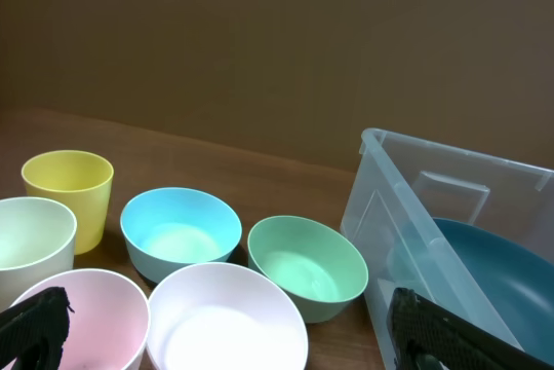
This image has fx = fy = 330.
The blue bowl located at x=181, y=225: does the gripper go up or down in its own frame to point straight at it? down
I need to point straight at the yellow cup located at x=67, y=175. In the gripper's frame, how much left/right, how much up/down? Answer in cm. left: 16.5 centimetres, down: 6.6 centimetres
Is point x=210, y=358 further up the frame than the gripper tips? no
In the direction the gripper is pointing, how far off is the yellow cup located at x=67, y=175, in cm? 23.4 centimetres
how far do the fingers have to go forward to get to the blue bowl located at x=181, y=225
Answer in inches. 10.1 inches
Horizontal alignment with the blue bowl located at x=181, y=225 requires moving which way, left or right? left
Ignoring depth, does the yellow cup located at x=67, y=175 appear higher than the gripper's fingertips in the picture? yes
